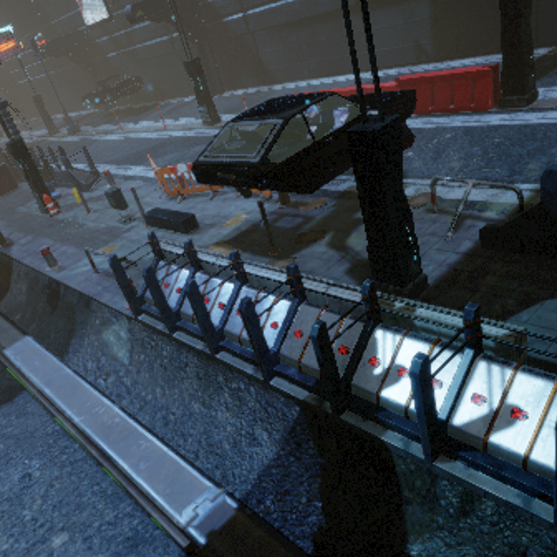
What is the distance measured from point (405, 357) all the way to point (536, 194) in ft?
16.9

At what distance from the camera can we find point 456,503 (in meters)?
5.13

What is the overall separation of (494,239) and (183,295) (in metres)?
4.81

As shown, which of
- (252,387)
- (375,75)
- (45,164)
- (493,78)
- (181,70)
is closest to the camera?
(375,75)

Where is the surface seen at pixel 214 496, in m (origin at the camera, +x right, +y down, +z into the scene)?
(-0.76, 2.58, 6.00)

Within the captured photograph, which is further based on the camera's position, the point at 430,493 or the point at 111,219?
the point at 111,219

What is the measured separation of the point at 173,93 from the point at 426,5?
1655 centimetres

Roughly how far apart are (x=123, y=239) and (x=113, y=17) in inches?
912

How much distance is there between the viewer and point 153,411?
28.1ft

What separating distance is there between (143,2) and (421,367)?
79.1 ft

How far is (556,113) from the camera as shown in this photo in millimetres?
12411

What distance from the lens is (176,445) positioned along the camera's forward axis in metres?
7.83

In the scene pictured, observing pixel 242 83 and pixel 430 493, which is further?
pixel 242 83

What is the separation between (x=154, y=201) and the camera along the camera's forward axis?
1542 cm

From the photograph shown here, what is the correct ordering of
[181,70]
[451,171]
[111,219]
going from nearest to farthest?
[451,171] < [111,219] < [181,70]

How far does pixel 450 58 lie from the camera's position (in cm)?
1943

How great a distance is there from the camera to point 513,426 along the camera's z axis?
4.92 metres

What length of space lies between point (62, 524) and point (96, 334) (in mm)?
4407

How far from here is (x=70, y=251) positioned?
1383 cm

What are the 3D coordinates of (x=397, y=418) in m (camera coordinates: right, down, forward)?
(1.24, 1.51, 5.69)

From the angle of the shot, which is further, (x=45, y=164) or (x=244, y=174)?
(x=45, y=164)

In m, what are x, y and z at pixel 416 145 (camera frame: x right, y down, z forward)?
(3.14, -3.04, 13.19)

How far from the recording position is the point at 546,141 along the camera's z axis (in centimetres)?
1128
